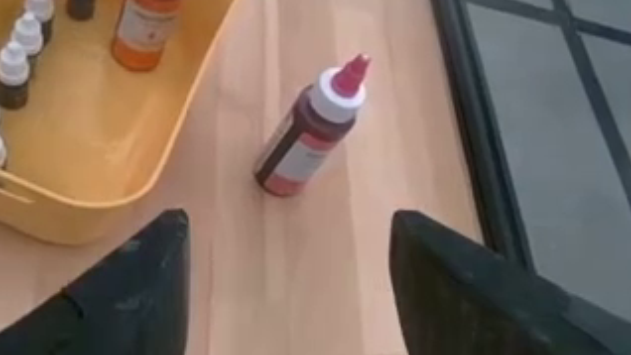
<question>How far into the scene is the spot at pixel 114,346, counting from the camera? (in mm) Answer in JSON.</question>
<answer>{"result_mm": 64}</answer>
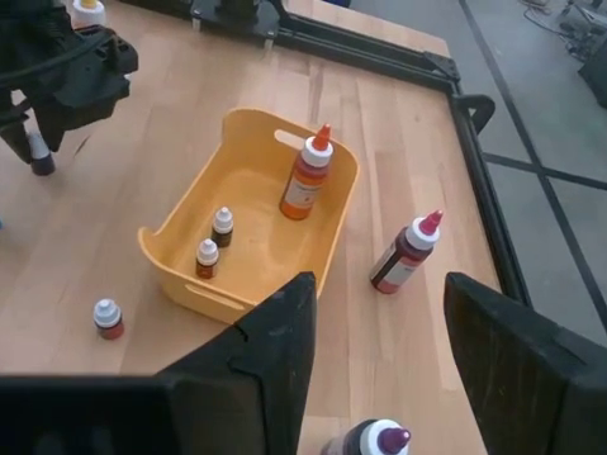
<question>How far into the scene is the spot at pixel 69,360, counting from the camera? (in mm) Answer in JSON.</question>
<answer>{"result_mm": 321}</answer>
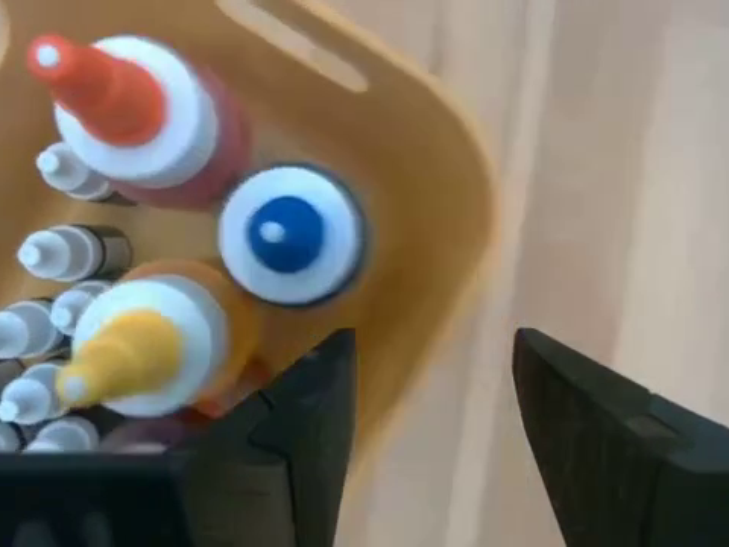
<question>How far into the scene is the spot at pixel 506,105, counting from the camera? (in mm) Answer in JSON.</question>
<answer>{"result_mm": 196}</answer>
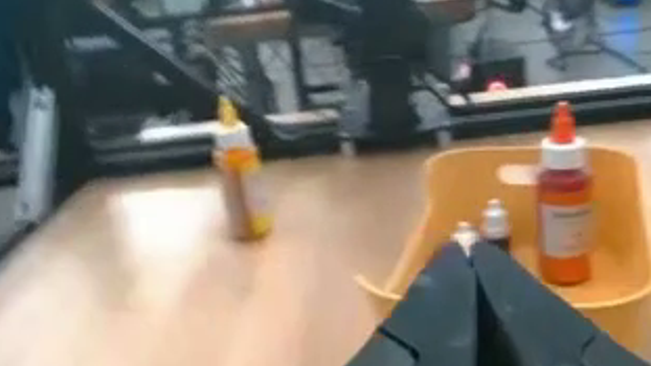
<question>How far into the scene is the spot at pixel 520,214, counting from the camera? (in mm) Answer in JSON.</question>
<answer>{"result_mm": 477}</answer>
